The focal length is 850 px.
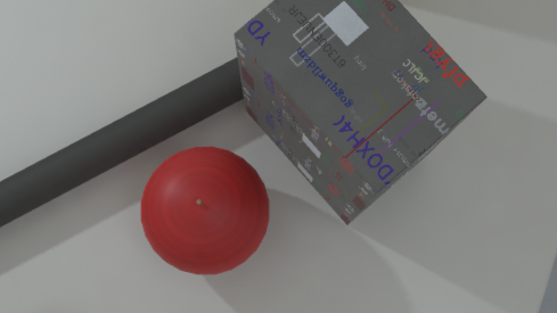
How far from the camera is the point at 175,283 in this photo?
0.523 metres

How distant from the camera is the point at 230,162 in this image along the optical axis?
18.82 inches

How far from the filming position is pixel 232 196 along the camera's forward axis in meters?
0.466

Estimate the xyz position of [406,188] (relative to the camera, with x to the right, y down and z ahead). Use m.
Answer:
(0.080, 0.020, 0.534)

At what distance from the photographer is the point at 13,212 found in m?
0.509

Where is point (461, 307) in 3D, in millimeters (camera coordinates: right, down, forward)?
(113, 93, 521)

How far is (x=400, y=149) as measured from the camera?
1.239 ft

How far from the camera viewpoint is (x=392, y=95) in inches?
15.03

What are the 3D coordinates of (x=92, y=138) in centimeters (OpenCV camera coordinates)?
(-11.2, -1.1, 51.4)

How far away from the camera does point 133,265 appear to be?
525mm

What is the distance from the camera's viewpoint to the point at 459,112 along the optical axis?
1.249ft

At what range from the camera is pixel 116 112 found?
1.775 feet
